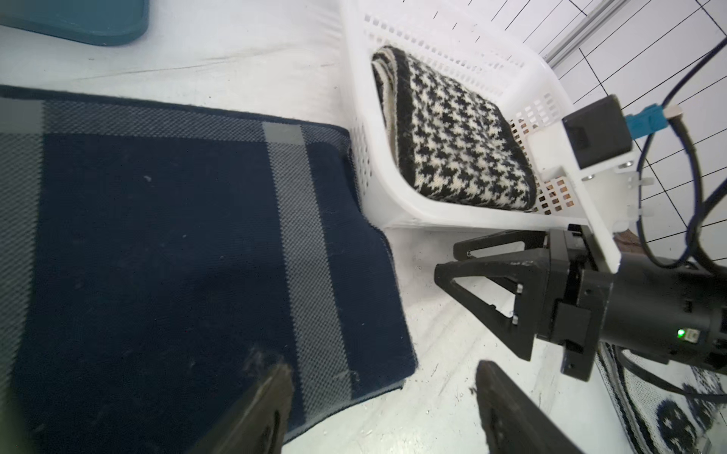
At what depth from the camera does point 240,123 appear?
0.623 feet

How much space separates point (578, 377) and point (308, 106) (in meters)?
0.304

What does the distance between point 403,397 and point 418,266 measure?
111mm

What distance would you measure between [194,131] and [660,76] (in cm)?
84.6

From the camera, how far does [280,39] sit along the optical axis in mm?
290

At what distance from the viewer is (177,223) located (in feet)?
0.491

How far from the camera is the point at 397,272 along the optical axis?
25.1cm

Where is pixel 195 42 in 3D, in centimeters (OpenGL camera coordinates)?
(-16.0, 16.0, -23.6)

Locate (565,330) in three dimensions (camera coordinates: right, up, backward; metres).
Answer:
(0.120, -0.059, -0.154)

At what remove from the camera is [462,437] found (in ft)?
0.732

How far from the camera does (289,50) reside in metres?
0.290

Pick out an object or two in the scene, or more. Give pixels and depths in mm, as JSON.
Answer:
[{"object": "cloth", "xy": [157, 235], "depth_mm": 144}]

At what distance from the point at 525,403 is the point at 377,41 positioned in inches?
13.49

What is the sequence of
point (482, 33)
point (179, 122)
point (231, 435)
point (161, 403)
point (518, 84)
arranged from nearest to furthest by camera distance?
point (231, 435) → point (161, 403) → point (179, 122) → point (482, 33) → point (518, 84)

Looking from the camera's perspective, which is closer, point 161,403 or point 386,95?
point 161,403

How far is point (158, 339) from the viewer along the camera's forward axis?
131mm

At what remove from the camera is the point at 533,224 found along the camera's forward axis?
0.734 feet

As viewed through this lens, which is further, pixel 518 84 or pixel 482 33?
pixel 518 84
